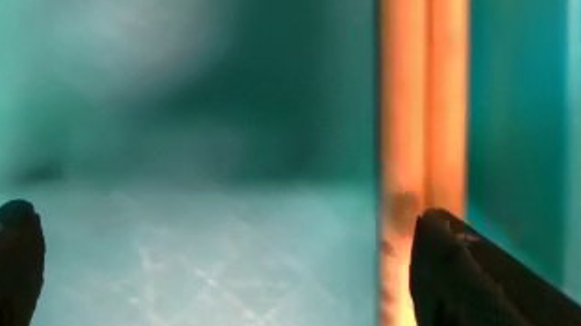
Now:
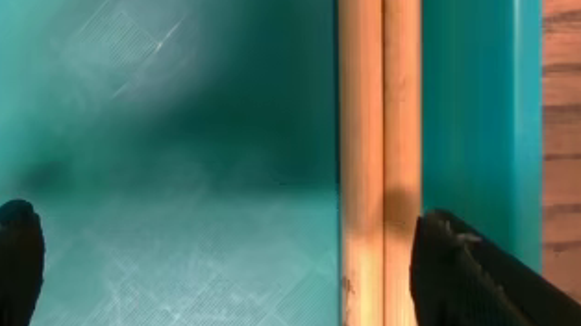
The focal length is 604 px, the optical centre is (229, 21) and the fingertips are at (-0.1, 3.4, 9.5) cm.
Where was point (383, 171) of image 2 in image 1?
[427, 129]
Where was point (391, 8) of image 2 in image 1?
out of view
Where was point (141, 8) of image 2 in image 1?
out of view
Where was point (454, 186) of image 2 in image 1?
[498, 148]
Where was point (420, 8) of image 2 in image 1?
out of view
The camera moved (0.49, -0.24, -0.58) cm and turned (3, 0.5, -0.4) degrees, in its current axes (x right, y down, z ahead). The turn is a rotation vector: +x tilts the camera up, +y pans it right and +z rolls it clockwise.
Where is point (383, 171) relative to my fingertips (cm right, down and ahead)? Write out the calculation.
In image 1: (427, 129)
Lens distortion: small
With the camera's turn undone = (427, 129) rotated by (-3, -0.5, 0.4) degrees = (422, 163)
Shift in x = 422 - 383 = 39 px
Pixels from centre = 422 - 229 = 193 px
Depth = (focal length * move right - pixels from centre * move ahead) / shift = (604 * 0.49 - 193 * (-0.58)) / 39 = (295.96 - (-111.94)) / 39 = 407.9 / 39 = 10.5 cm
Right of the camera = (x - centre x) * depth / focal length = (383 - 229) * 10.5 / 604 = 2.7 cm
Down from the camera = (y - centre y) * depth / focal length = (171 - 21) * 10.5 / 604 = 2.6 cm
From the fingertips = (right, down, depth) - fingertips = (2.7, 2.6, 10.5) - (-0.1, 3.4, 9.5) = (2.8, -0.8, 1.0) cm
Would closing now pinch that exact spot? maybe
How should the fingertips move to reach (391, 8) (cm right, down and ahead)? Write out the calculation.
In image 1: out of view, so can't triangulate
Estimated depth: about 10.3 cm
Right of the camera = (x - centre x) * depth / focal length = (391 - 229) * 10.3 / 604 = 2.8 cm
Down from the camera = (y - centre y) * depth / focal length = (8 - 21) * 10.3 / 604 = -0.2 cm
From the fingertips = (right, down, depth) - fingertips = (2.8, -0.2, 10.3) - (-0.1, 3.4, 9.5) = (2.9, -3.6, 0.8) cm
Would closing now pinch that exact spot? no
